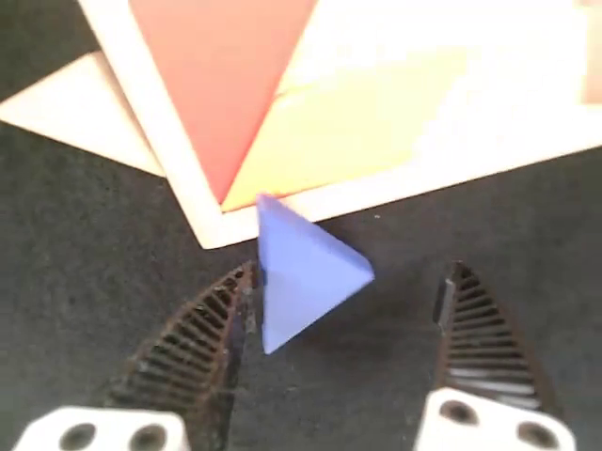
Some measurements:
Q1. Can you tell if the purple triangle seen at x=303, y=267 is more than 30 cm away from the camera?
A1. No

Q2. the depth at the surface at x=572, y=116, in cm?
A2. 11.0 cm

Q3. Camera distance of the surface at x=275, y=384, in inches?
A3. 6.4 in

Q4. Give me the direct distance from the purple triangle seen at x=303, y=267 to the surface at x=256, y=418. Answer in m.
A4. 0.085 m

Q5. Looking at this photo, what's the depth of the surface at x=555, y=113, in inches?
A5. 4.3 in

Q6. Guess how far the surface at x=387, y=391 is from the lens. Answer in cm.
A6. 16.2 cm

